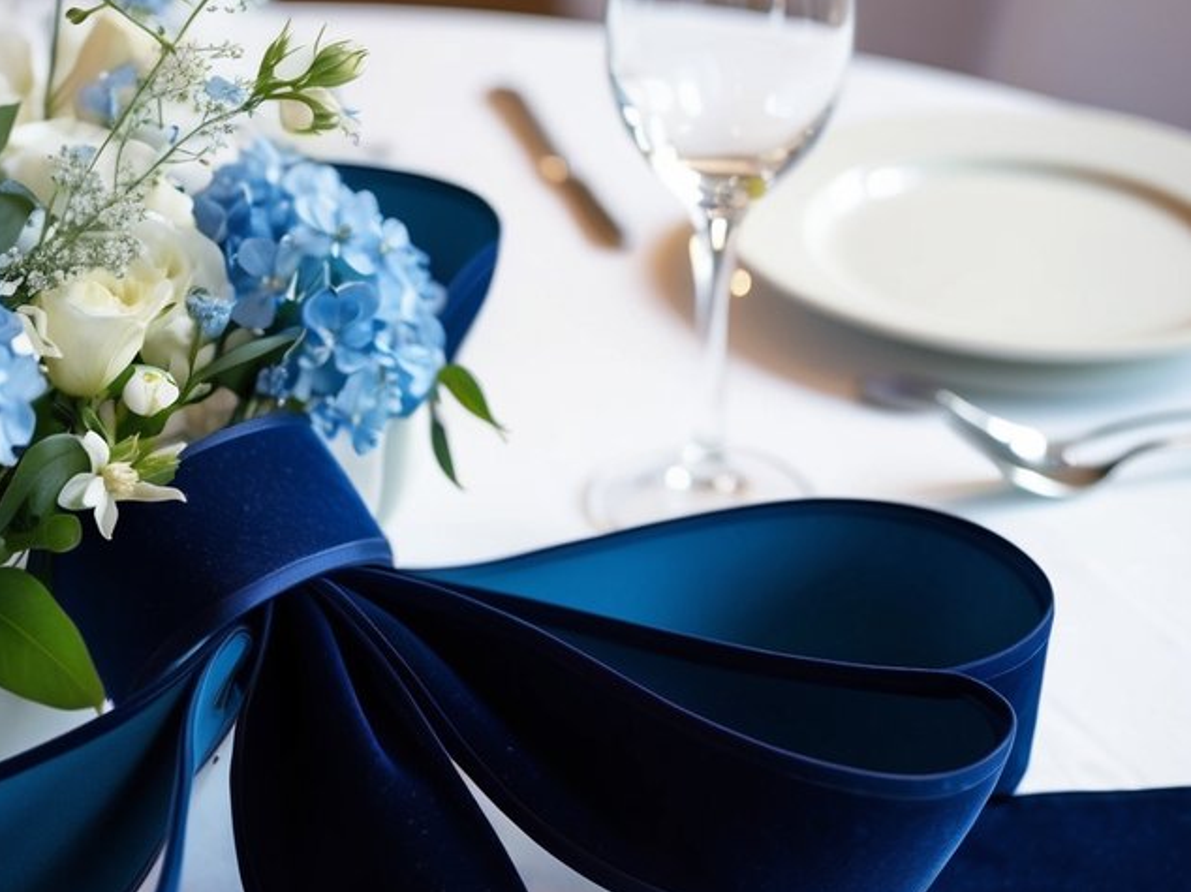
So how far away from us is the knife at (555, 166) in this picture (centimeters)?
123.3 centimeters
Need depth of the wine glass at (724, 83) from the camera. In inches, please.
38.2 inches
